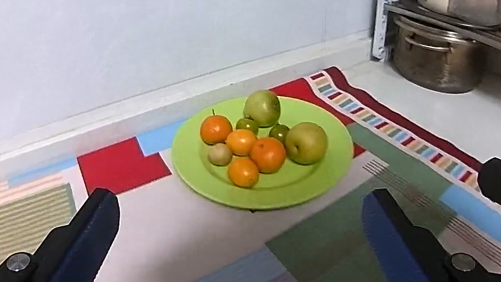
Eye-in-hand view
Q1. What's the minimum gripper opening that fits around the green apple @ (307,139)? No need to be exact.
A1. approximately 5 centimetres

Q2. Guess how far the green plate is from the lens. No need to be exact.
A2. approximately 36 centimetres

